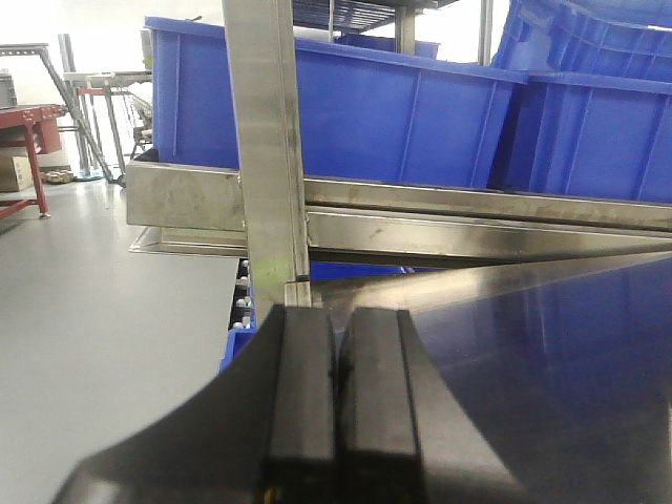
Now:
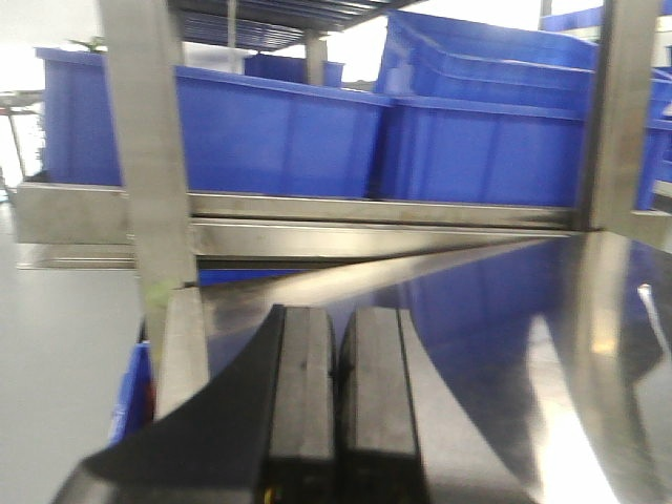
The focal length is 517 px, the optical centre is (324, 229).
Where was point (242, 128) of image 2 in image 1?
[358, 108]
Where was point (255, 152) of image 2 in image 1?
[371, 135]
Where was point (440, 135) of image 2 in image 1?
[589, 119]
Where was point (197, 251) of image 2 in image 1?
[311, 242]
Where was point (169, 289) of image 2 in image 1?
[282, 282]
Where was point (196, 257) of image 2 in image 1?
[310, 249]
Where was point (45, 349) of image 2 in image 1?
[136, 323]
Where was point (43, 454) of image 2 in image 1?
[133, 427]
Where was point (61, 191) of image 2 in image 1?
[173, 172]
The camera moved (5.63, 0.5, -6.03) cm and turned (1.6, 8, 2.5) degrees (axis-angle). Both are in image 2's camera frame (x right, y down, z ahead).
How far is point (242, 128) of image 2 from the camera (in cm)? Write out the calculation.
In image 1: (358, 108)
Lens distortion: small
With the camera's turn undone = (358, 108) rotated by (-1.6, -8, -2.5) degrees = (281, 123)
Shift in x = 281 - 242 = 39 px
Pixels from centre = 281 - 324 = -43 px
Depth = (focal length * move right - pixels from centre * move ahead) / shift = (517 * 5.63 - (-43) * (-6.03)) / 39 = (2910.71 - 259.29) / 39 = 2651.42 / 39 = 68.0 cm
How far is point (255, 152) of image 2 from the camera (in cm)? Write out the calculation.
In image 1: (371, 135)
Lens distortion: small
With the camera's turn undone = (371, 135) rotated by (-1.6, -8, -2.5) degrees = (295, 150)
Shift in x = 295 - 255 = 40 px
Pixels from centre = 295 - 324 = -29 px
Depth = (focal length * move right - pixels from centre * move ahead) / shift = (517 * 5.63 - (-29) * (-6.03)) / 40 = (2910.71 - 174.87) / 40 = 2735.84 / 40 = 68.4 cm
